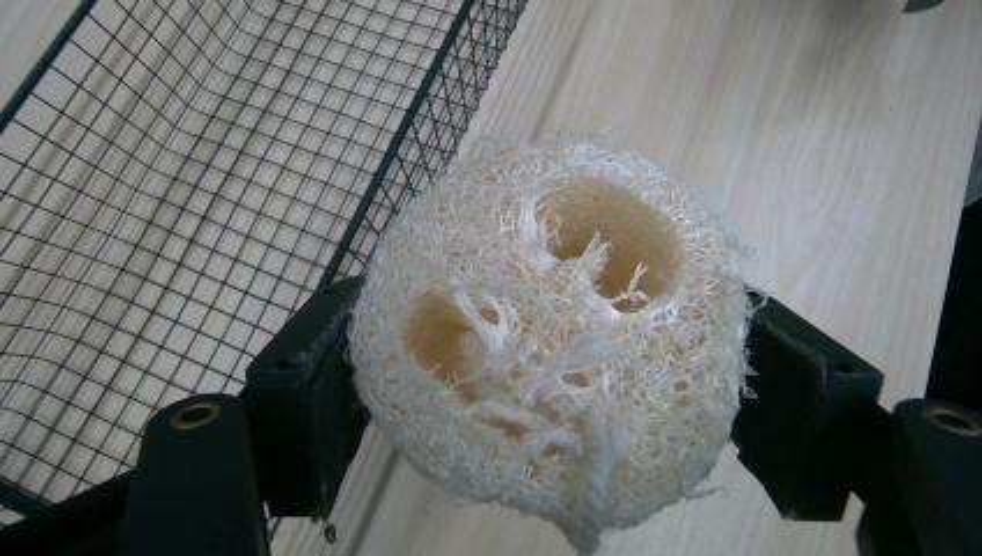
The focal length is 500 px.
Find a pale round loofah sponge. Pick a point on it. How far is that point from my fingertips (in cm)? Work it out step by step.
Where the fingertips would meet: pixel (534, 311), depth ≈ 11.4 cm
Pale round loofah sponge: pixel (550, 325), depth ≈ 7.0 cm
Forward = object depth − fingertip depth = 7.0 − 11.4 = -4.4 cm
Right of the fingertips ≈ -0.1 cm
Down from the fingertips ≈ -0.1 cm
Distance = √(forward² + right² + down²) = √((-4.4)² + (-0.1)² + (-0.1)²) = 4.4 cm
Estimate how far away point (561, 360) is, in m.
0.07
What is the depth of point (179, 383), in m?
0.23
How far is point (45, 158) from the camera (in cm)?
26.6
